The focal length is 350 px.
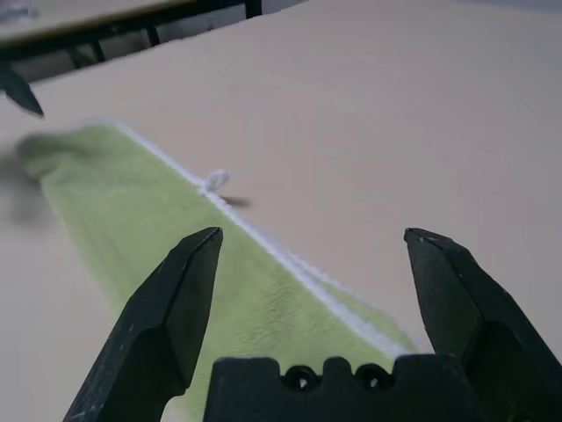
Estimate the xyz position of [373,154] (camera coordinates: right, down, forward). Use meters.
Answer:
(0.107, -0.065, 0.389)

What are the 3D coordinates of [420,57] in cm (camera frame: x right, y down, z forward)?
(25.3, -27.5, 61.2)

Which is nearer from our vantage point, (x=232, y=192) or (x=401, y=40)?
(x=232, y=192)

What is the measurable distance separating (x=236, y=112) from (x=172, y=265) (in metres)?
0.415

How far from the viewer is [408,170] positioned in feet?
1.196

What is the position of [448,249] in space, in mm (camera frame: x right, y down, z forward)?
(49, 11, 99)

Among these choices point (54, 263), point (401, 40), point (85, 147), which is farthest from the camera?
point (401, 40)

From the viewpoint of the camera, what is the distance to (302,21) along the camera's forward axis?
0.832 m

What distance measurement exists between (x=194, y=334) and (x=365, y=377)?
0.051m

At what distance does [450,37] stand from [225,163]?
23.03 inches

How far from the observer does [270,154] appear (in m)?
0.397

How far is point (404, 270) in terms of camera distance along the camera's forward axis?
269mm

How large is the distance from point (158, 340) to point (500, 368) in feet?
0.251

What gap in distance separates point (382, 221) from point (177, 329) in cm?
25.5

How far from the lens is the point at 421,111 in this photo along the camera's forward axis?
0.463 metres

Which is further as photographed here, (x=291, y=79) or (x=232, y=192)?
(x=291, y=79)

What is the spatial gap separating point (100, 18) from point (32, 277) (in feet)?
3.168

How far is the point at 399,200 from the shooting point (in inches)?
12.93

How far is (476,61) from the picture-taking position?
0.585 metres

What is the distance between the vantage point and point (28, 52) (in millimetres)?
884

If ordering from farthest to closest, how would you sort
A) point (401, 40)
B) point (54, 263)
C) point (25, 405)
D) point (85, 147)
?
point (401, 40)
point (85, 147)
point (54, 263)
point (25, 405)

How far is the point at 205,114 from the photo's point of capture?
18.90 inches

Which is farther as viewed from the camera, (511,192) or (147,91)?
(147,91)
